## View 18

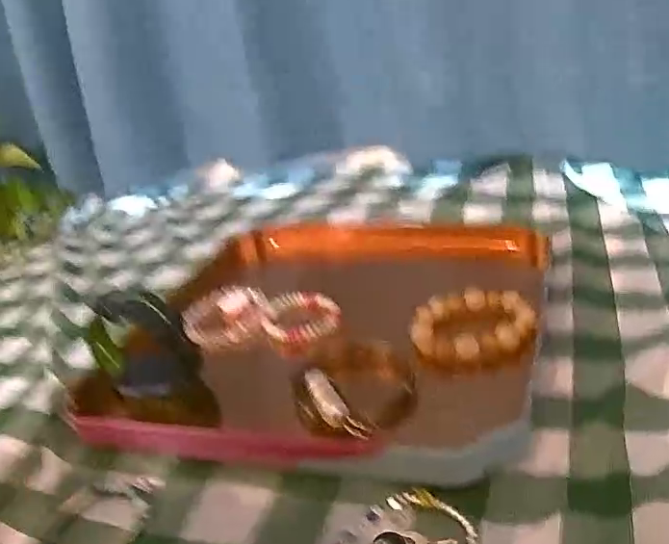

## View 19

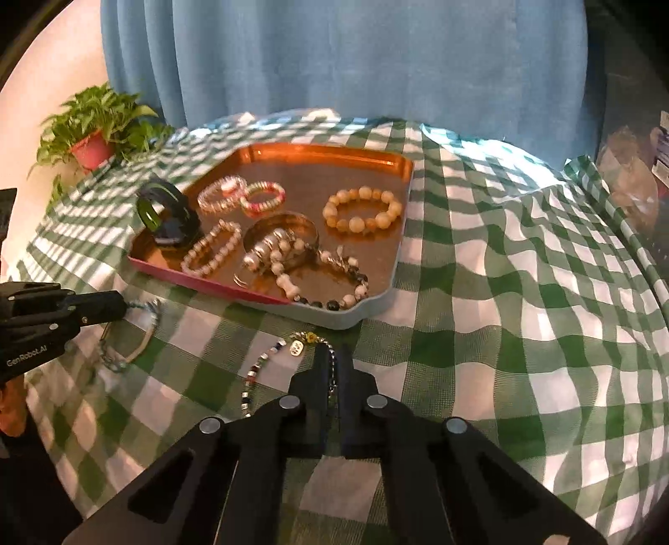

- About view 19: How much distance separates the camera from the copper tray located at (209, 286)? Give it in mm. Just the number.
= 161
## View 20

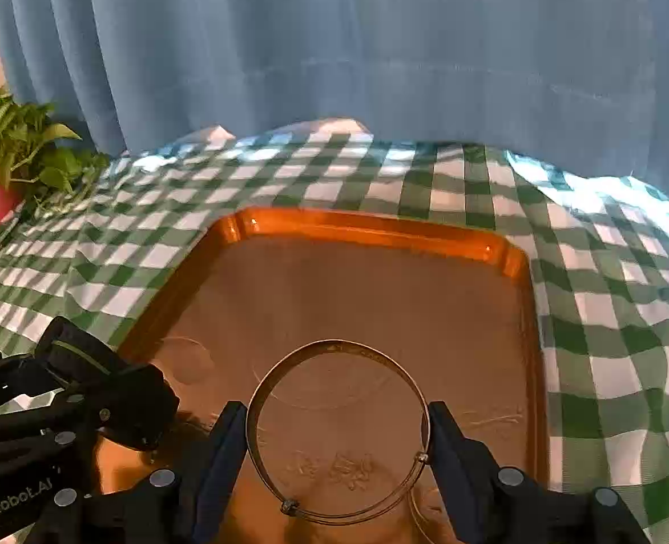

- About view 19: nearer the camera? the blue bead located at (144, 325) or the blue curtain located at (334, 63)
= blue bead
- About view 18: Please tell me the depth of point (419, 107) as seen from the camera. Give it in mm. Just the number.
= 568
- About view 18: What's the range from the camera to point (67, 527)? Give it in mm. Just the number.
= 235
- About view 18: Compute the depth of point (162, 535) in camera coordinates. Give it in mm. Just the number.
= 222
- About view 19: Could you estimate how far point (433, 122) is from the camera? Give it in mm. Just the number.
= 359
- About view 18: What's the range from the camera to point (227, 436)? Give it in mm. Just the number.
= 252
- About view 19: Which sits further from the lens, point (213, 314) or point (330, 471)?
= point (213, 314)
